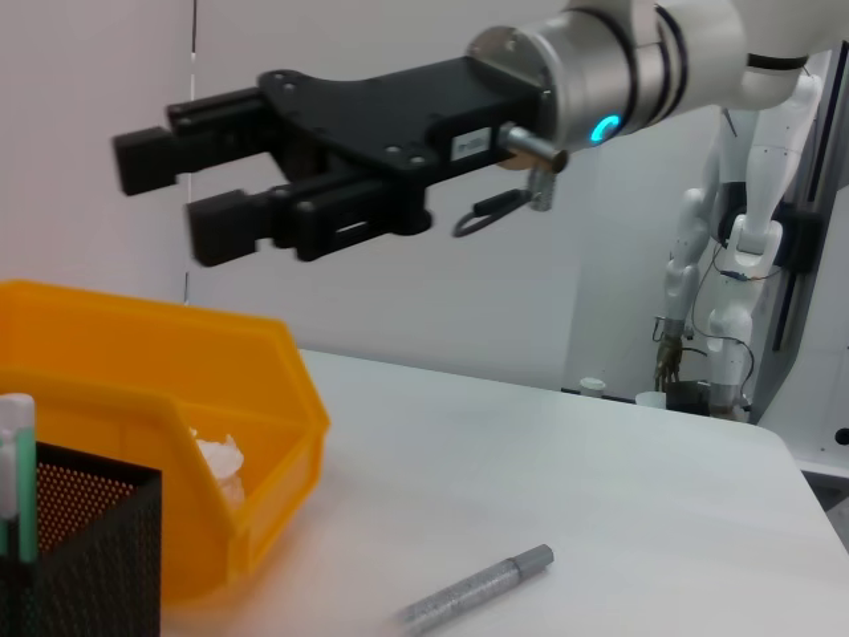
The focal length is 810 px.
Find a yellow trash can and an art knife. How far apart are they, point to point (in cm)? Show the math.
Yellow trash can: at (159, 397), depth ≈ 36.2 cm
Art knife: at (478, 591), depth ≈ 42.9 cm
Gap across the image ≈ 18.3 cm
Depth gap = 42.9 - 36.2 = 6.7 cm
Total distance = √(gap across the image² + depth gap²) = √(18.3² + 6.7²) = 19.5 cm
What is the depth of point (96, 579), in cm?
28.0
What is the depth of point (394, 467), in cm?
58.8
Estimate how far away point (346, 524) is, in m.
0.504
